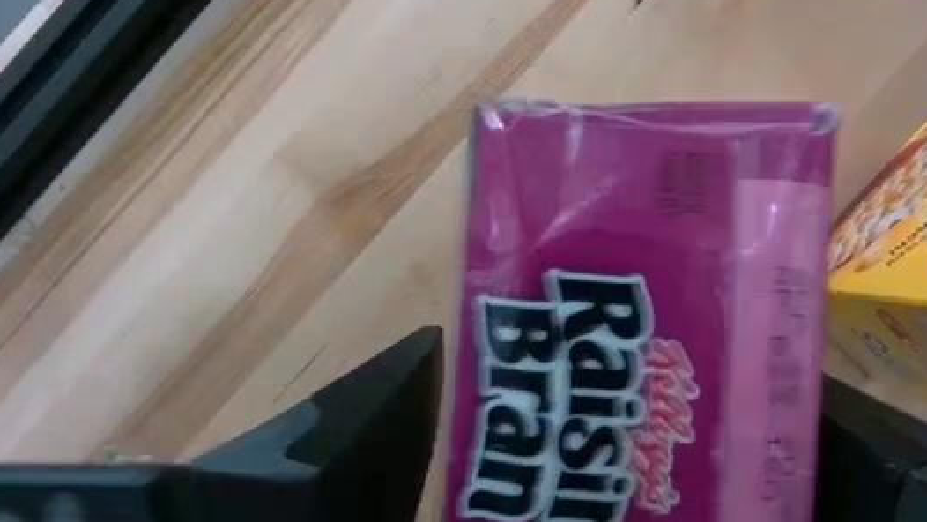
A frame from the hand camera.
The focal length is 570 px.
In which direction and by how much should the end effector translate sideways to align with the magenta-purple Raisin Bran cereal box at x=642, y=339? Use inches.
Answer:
0.1 to the right
